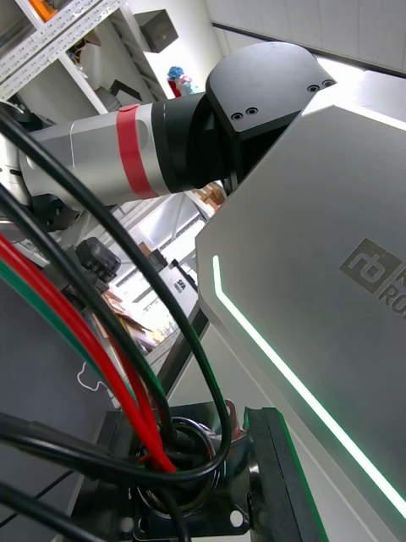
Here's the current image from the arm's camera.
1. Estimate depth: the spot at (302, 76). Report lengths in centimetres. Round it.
24
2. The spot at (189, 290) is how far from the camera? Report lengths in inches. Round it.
138
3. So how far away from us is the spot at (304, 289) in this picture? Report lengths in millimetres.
144
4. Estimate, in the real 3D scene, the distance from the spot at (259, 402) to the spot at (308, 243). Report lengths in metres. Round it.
0.08
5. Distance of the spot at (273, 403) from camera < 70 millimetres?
No
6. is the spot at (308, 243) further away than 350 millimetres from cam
No
